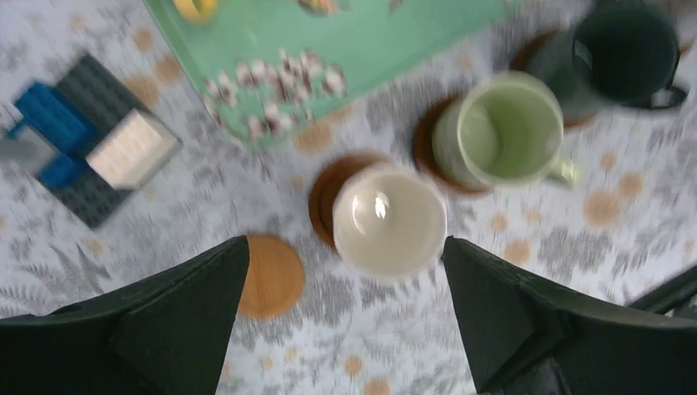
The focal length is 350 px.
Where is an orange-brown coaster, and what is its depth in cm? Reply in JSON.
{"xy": [272, 290], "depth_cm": 36.9}
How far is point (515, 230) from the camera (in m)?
0.39
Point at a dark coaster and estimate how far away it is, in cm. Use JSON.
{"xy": [422, 146], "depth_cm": 36.6}
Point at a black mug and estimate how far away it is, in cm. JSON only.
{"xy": [606, 63], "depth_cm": 33.8}
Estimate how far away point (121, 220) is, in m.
0.36
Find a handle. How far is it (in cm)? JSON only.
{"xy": [567, 173], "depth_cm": 29.8}
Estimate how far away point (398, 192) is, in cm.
26.8
